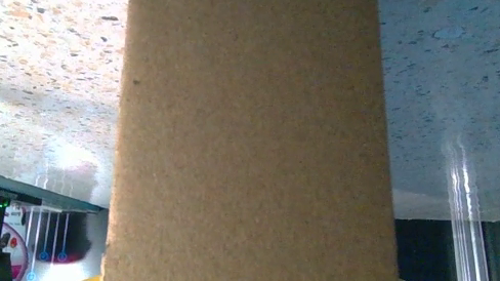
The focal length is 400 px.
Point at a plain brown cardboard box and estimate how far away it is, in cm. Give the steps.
Position in the image: (250, 268)
Edges: (116, 162), (387, 162)
Apparent size = 387 − 116 = 271 px
Actual size ≈ 4.3 cm
Depth = focal length × actual size / apparent size = 400 × 4.3 / 271 = 6.3 cm
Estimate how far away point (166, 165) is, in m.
0.06
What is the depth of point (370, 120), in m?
0.06
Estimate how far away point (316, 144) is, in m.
0.06
